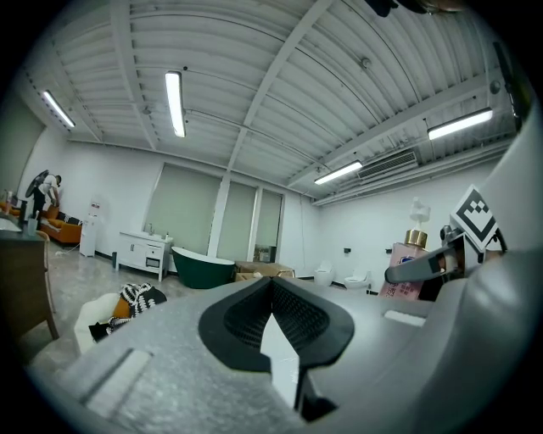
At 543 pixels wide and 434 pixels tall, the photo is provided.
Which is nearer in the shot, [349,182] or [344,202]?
[349,182]

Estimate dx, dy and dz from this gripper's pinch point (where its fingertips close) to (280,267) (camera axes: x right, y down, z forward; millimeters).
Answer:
(152, 857, 1992)

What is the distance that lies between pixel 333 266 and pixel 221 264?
3126 millimetres

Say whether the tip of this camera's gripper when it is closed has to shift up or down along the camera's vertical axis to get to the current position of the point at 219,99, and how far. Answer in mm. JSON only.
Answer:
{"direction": "up", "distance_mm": 1729}

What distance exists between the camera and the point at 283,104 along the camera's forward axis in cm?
148.7

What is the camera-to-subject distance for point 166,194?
2542 millimetres

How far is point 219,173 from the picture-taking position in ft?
10.19

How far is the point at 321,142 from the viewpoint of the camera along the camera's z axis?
2120 mm

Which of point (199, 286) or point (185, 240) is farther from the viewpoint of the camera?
point (185, 240)

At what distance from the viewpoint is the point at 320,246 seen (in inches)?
162.55

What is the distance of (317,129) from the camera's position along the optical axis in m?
1.84

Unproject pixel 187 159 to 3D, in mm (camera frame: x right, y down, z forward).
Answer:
(-2126, -1391, 2772)

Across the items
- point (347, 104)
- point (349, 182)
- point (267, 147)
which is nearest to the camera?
point (347, 104)

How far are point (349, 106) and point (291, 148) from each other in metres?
1.16

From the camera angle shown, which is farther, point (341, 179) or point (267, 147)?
point (341, 179)

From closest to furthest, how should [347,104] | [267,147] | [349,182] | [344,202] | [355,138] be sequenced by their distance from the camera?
1. [347,104]
2. [355,138]
3. [267,147]
4. [349,182]
5. [344,202]

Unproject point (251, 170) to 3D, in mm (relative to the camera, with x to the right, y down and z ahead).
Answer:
(-514, -1156, 3264)

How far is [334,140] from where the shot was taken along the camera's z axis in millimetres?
1994

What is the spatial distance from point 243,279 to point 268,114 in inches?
100.48

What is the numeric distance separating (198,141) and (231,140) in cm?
74.7

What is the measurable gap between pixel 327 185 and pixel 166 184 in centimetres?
434.1

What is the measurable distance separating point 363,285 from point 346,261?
1029 millimetres

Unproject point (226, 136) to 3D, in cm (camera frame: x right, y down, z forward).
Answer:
(-87.2, -152.8, 219.3)

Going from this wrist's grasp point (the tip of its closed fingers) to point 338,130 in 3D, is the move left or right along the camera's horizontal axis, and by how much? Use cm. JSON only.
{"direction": "right", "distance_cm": 109.9}

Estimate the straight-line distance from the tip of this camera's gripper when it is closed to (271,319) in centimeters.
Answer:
96.2

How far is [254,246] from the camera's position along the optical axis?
10.691 feet

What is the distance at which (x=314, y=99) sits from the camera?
1331 mm
